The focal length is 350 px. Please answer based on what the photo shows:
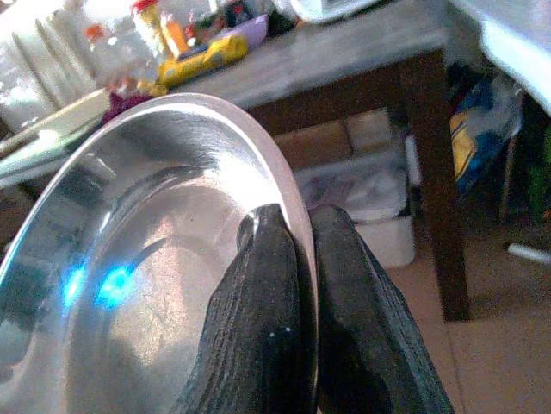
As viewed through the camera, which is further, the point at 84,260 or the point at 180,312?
the point at 84,260

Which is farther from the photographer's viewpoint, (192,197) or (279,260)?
(192,197)

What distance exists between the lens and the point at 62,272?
17.0 cm

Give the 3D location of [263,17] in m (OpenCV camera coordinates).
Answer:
(-0.027, -0.522, 0.985)

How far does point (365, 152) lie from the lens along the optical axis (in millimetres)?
1098

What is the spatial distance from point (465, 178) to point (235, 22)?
2.641 feet

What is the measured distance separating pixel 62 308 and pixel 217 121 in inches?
5.01

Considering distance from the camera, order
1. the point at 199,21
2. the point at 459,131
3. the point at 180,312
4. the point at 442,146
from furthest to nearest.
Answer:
the point at 199,21
the point at 459,131
the point at 442,146
the point at 180,312

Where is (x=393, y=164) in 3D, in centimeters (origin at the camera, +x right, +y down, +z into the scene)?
(35.6, -11.2, 103.4)

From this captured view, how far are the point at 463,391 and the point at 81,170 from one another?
893mm

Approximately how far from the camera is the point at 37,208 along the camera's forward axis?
0.537 ft

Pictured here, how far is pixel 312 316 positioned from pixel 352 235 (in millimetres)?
20

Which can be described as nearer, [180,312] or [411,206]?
[180,312]

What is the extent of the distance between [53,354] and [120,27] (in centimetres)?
128.4

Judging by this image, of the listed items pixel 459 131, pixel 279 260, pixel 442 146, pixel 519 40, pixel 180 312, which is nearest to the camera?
pixel 279 260

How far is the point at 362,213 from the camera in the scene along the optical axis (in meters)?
0.934

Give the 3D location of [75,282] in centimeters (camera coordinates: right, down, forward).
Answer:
(-9.8, 4.0, 17.2)

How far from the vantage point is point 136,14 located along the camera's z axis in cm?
111.5

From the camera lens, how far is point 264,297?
6.2cm

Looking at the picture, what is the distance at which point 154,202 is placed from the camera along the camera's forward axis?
165 millimetres

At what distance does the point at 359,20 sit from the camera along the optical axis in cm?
75.2

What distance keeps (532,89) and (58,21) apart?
1.461 m

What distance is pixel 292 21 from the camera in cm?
101.2
